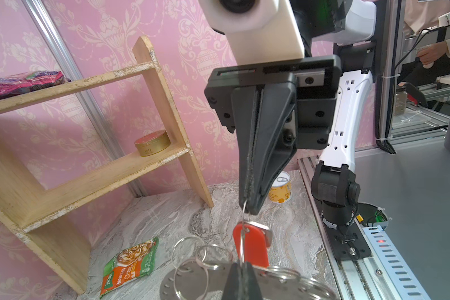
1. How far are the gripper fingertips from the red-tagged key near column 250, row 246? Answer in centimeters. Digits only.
3.0
